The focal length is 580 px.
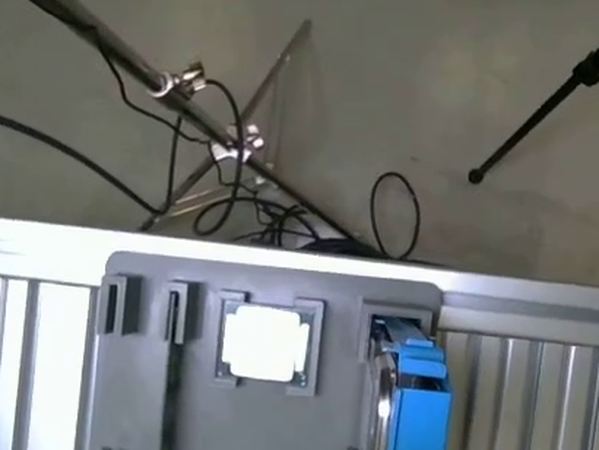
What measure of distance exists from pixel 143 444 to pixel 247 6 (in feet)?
3.50

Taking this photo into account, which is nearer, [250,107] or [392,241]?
[250,107]

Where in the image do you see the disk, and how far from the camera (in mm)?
[414,420], 194 mm

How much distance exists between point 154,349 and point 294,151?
2.903 ft

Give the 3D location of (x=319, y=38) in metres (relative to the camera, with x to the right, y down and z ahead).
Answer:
(0.044, -0.382, 1.227)

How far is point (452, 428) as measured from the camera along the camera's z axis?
34.4 cm

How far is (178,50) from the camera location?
1256 mm

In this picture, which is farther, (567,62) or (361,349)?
(567,62)

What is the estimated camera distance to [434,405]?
0.19 meters

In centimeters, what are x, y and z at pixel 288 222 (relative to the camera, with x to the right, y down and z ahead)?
(-1.9, -0.3, 116.0)

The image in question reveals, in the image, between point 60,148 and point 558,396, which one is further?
point 60,148

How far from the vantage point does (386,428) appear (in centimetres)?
20.1

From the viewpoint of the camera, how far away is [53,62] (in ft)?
4.23

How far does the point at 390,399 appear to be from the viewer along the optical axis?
0.663 ft

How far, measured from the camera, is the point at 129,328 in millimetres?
351

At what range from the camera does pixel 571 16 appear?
1183 millimetres

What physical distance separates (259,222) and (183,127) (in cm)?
26.3

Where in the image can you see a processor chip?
[268,344]

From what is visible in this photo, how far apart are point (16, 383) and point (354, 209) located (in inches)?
34.44
